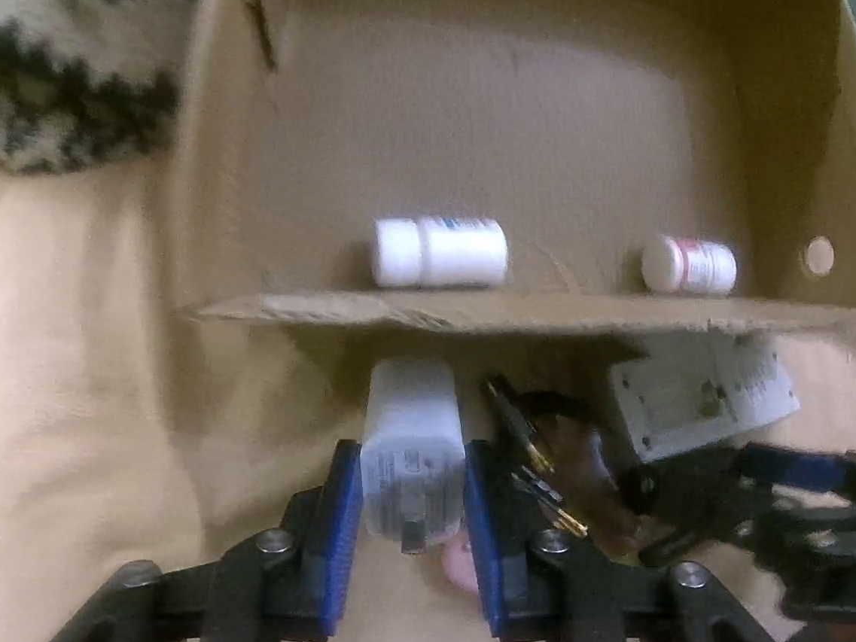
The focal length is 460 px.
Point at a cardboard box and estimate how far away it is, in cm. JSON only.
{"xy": [493, 316], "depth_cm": 9.4}
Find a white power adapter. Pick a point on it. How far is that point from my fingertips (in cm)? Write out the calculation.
Where the fingertips would meet: at (410, 449), depth ~ 13.1 cm
White power adapter: at (414, 448), depth ~ 11.2 cm
Forward = object depth - fingertip depth = 11.2 - 13.1 = -1.9 cm
Right of the fingertips ~ 0.1 cm
Down from the fingertips ~ -0.5 cm
Straight-line distance = sqrt(forward**2 + right**2 + down**2) = sqrt((-1.9)**2 + 0.1**2 + (-0.5)**2) = 2.0 cm
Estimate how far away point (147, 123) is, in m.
0.17
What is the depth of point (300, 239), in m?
0.17
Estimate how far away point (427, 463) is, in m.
0.11
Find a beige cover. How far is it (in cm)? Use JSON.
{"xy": [41, 384], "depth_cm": 14.4}
